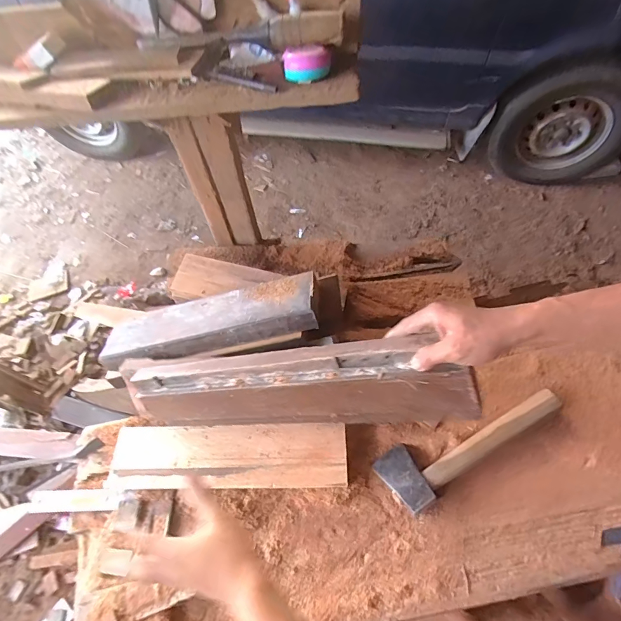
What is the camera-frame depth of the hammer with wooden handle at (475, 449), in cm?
70.7
